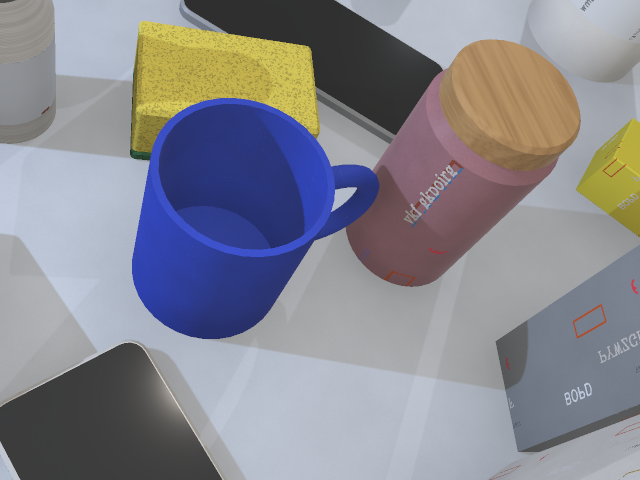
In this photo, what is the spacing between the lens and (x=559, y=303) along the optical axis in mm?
319

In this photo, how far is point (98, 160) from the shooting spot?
1.135ft

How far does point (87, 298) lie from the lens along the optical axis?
12.27 inches

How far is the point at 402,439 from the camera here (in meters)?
0.326

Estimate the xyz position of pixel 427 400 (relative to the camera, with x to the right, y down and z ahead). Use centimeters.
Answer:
(5.2, 7.8, 33.9)

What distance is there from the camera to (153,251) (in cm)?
27.7

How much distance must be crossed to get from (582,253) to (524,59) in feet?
0.558

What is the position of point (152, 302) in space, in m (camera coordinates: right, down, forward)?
(-0.074, 0.027, 0.308)

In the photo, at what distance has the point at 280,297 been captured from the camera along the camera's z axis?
0.341 metres

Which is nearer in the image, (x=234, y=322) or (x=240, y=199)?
(x=234, y=322)

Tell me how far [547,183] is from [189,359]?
0.250m

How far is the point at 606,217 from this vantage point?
0.437 m

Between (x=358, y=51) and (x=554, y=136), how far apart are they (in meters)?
0.186

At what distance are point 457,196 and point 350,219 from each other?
6.1 cm

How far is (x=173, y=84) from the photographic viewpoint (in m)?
0.332

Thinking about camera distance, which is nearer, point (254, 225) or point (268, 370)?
point (268, 370)

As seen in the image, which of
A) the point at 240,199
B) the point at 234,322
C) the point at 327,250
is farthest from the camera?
the point at 327,250
